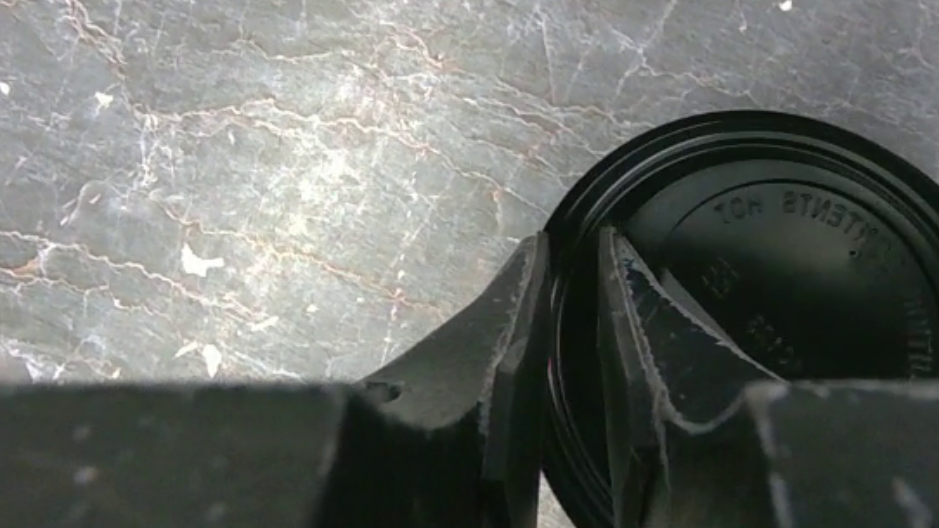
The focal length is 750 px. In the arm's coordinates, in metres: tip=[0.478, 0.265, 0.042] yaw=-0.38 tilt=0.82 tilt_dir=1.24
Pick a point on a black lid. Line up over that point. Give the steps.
Black lid: at (827, 251)
Where the gripper would land: (574, 250)
Offset right in the image ≈ 0.048 m
Offset up in the image ≈ 0.000 m
Image right, in the arm's axes = (cos(yaw), sin(yaw)) = (cos(-0.38), sin(-0.38)) = (0.929, -0.371)
Image up, in the arm's axes = (-sin(yaw), cos(yaw)) = (0.371, 0.929)
Move = offset right × image right + offset up × image up = 0.048 × (0.929, -0.371) + 0.000 × (0.371, 0.929) = (0.045, -0.018) m
Goal = tip + move = (0.478, 0.265) + (0.045, -0.018) = (0.523, 0.247) m
Distance to move = √(0.045² + (-0.018)²) = 0.048 m
Already lined up (within 0.02 m)? 0.048 ≥ 0.02, so no
